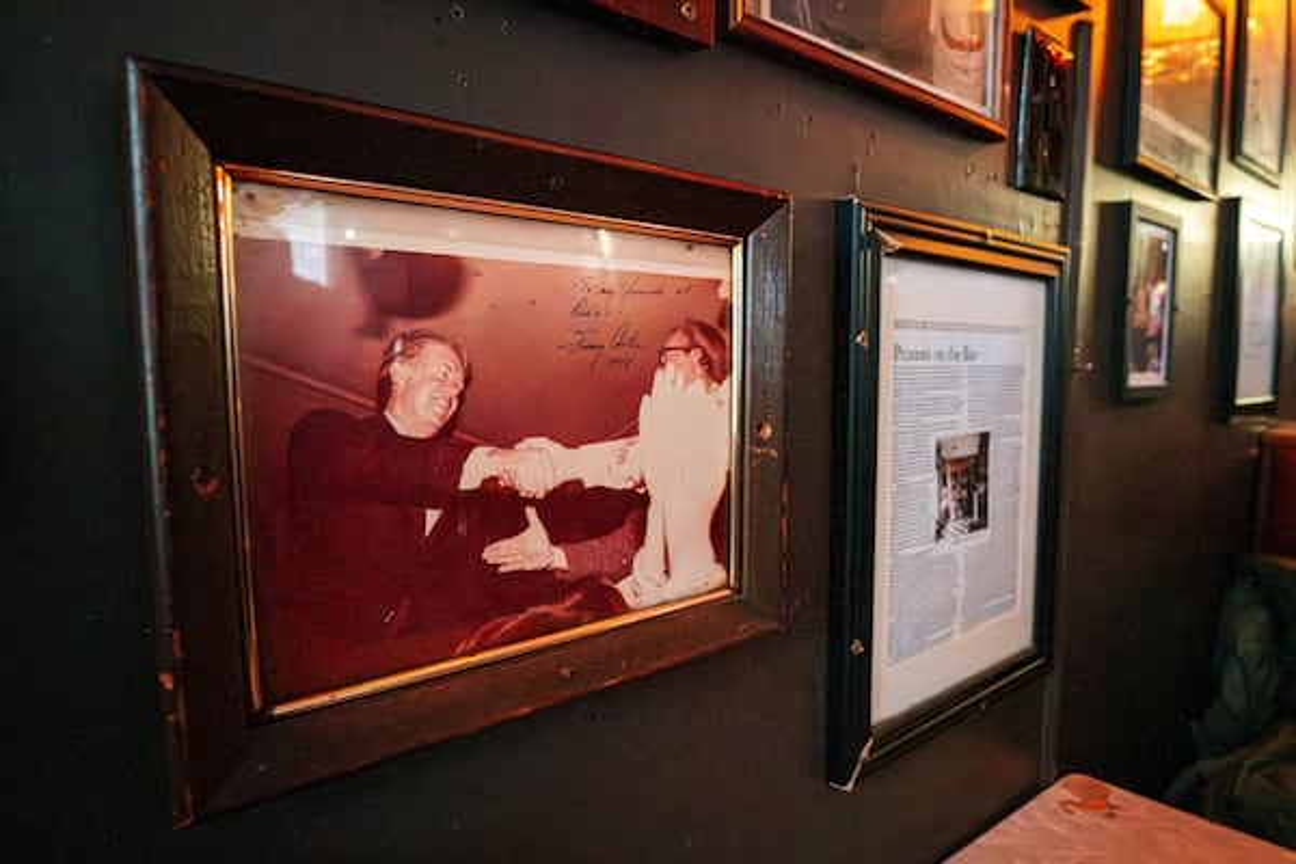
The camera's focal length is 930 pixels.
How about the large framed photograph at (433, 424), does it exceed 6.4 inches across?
yep
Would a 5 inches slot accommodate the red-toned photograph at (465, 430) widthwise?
nope
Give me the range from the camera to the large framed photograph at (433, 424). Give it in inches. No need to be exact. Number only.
17
